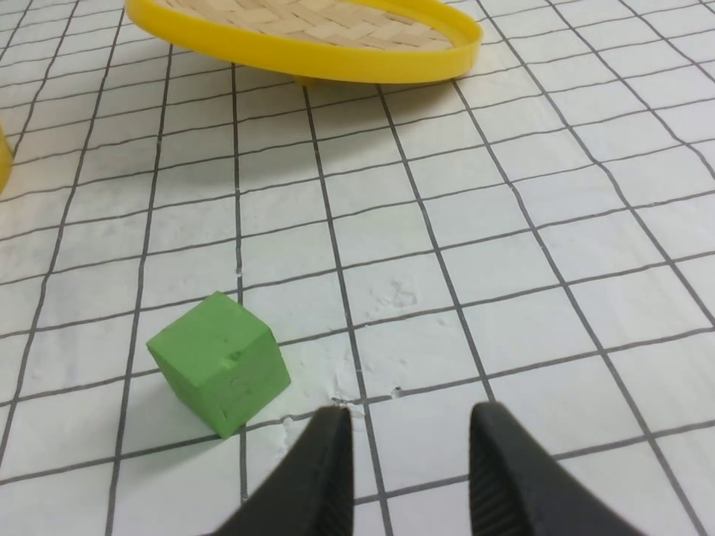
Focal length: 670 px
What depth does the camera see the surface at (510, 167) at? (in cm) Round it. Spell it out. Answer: thirty-six centimetres
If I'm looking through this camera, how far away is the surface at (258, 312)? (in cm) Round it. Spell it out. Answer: thirty-one centimetres
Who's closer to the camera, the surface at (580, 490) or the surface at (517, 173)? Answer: the surface at (580, 490)
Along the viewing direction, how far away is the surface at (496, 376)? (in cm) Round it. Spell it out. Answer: twenty-six centimetres
